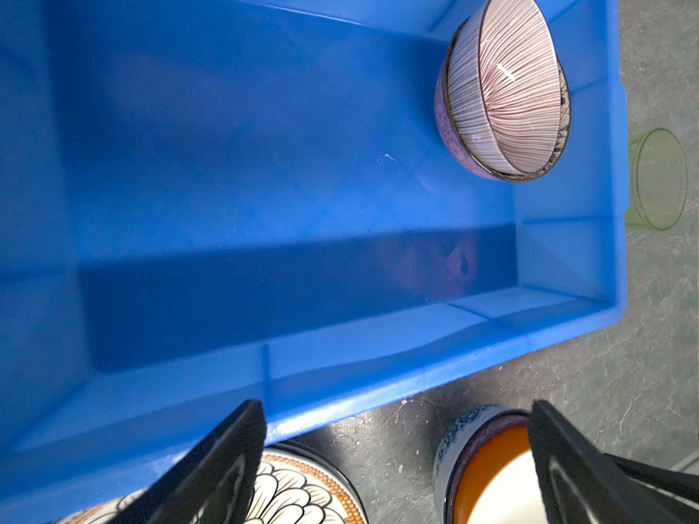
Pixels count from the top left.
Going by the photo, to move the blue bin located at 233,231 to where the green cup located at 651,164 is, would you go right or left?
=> Right.
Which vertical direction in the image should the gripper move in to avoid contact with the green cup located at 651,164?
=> Down.
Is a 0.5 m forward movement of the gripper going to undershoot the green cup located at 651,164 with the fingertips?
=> No.
